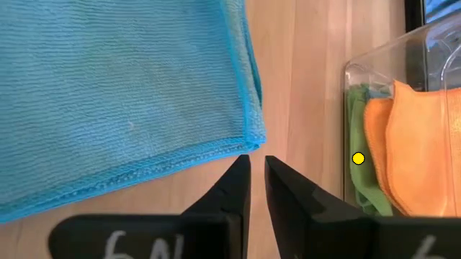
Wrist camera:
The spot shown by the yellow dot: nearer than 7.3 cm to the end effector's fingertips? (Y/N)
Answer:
N
